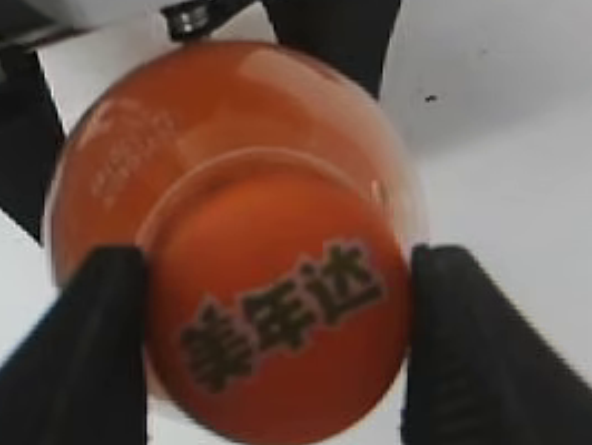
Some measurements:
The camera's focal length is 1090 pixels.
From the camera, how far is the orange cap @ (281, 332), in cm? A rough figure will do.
11 centimeters
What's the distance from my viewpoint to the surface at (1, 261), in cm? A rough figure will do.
35 centimeters
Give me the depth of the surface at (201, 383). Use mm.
112 millimeters
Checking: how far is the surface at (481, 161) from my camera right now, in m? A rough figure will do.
0.36 meters
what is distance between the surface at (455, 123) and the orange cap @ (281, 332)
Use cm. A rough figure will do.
25 centimeters
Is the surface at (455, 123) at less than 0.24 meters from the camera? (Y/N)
N
